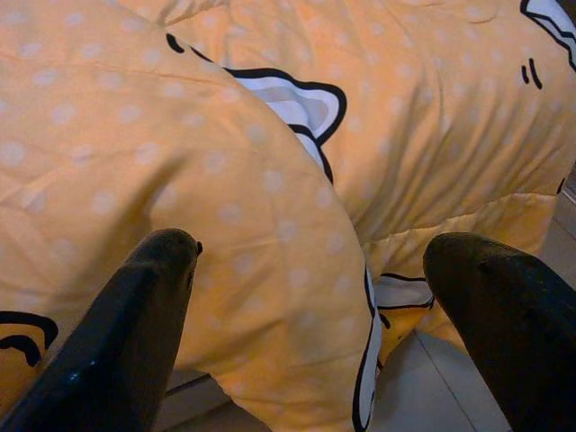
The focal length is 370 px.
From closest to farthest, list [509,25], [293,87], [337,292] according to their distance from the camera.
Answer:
[337,292] < [293,87] < [509,25]

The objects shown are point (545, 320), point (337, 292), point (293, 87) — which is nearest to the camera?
point (545, 320)

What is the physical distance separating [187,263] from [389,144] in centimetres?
19.7

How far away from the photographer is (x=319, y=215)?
207 millimetres

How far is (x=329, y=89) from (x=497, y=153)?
164 millimetres

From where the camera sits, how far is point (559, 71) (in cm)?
31.9

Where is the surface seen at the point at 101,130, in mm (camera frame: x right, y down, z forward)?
(-92, -41, 182)

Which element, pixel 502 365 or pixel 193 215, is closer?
pixel 502 365

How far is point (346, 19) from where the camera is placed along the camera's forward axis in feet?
0.919

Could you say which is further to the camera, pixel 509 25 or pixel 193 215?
pixel 509 25

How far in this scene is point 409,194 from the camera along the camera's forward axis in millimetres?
289

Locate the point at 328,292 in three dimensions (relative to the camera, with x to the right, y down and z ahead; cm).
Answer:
(2.4, 4.5, 21.3)

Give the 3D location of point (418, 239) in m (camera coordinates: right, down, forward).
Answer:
(0.120, 0.024, 0.334)

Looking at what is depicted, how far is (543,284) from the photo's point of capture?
0.067m

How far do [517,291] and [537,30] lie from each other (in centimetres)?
35.5

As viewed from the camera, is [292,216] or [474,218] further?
[474,218]

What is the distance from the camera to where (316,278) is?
0.681 ft

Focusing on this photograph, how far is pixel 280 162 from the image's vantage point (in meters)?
0.198

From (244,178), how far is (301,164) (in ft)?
0.113

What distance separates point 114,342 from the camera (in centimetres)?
5.8

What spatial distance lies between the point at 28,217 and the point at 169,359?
0.134 meters

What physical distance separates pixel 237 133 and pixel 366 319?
0.142 m

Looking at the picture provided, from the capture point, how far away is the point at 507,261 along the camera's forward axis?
74 millimetres
